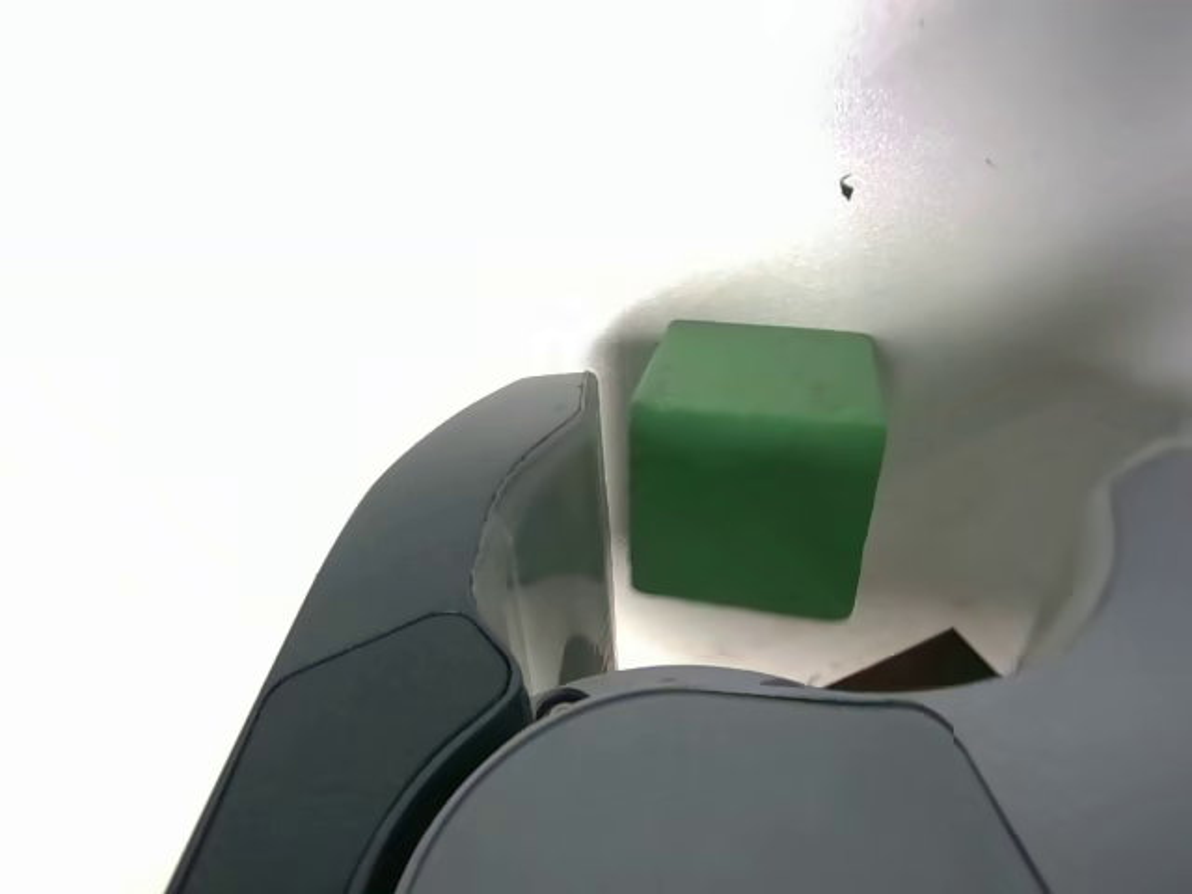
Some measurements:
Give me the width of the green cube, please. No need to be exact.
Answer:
4cm
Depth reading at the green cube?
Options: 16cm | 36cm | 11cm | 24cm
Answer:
11cm
